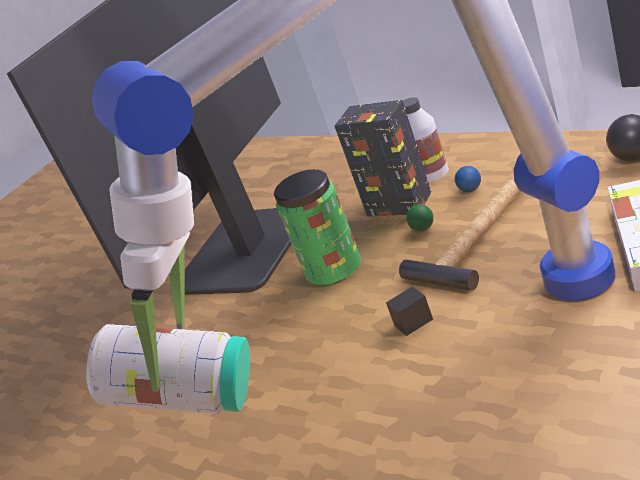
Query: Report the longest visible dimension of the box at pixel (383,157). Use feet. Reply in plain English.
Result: About 0.6ft.
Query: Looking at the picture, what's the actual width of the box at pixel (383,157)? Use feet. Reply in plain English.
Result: Somewhere near 0.3ft.
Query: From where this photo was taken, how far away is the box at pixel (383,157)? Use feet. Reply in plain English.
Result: Its depth is about 4.3ft.
